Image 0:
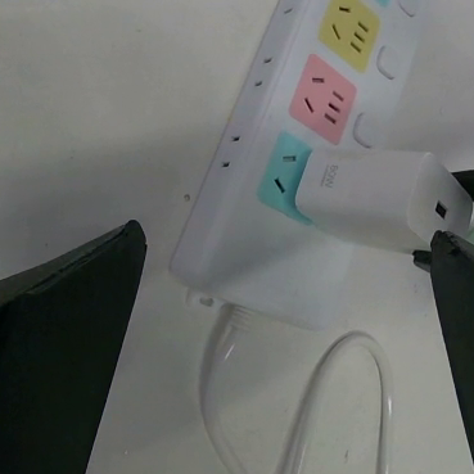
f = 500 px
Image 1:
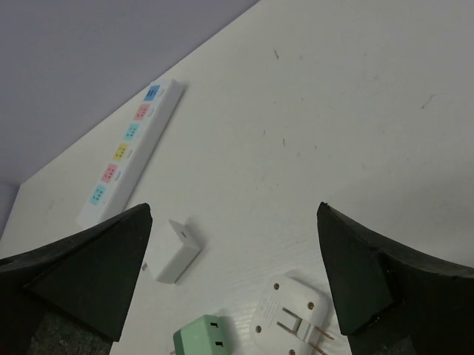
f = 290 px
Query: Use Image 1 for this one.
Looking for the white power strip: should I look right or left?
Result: left
